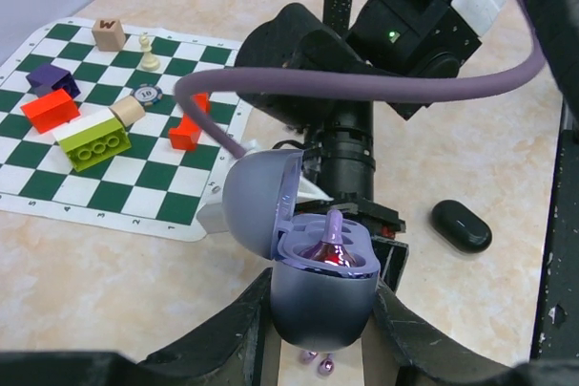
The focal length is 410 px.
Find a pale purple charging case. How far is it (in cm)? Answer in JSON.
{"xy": [322, 293], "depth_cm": 9.4}
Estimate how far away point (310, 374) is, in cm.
34.8
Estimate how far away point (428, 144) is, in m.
0.503
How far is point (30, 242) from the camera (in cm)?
39.8
